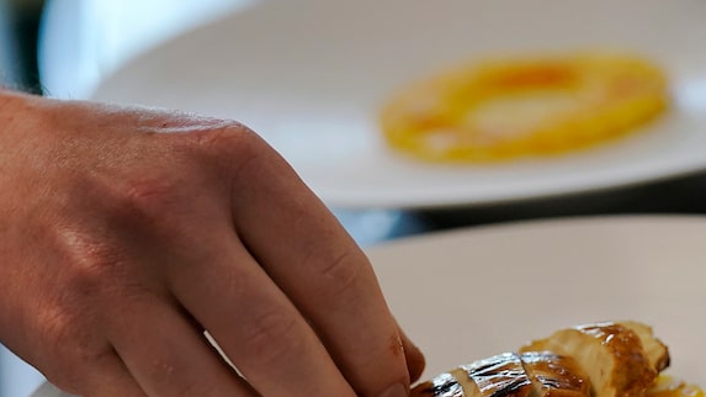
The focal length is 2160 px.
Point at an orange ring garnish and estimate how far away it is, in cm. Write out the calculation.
Location: (525, 107)
Edge pixels: (382, 125), (665, 88)
Apparent size = √((665 - 382)² + (125 - 88)²) = 285 px
Physical size ≈ 11.0 cm
Distance from the camera = focal length × physical size / apparent size = 2160 × 11.0 / 285 = 83.4 cm
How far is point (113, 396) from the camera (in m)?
0.476
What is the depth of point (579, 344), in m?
0.521
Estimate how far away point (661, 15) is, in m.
0.925
